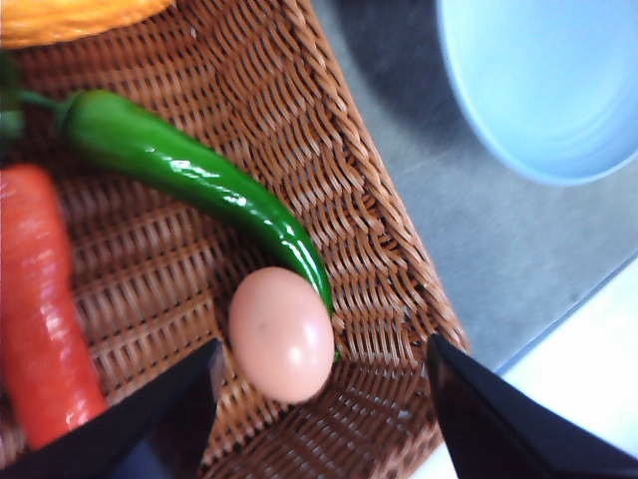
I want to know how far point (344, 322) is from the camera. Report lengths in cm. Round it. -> 24 cm.
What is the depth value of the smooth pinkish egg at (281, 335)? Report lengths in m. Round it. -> 0.18 m.
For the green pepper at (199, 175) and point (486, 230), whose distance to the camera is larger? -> Point (486, 230).
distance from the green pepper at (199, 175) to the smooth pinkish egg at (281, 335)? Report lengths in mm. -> 76 mm.
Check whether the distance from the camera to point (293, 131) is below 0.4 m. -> Yes.
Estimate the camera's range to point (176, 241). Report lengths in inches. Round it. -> 8 in.
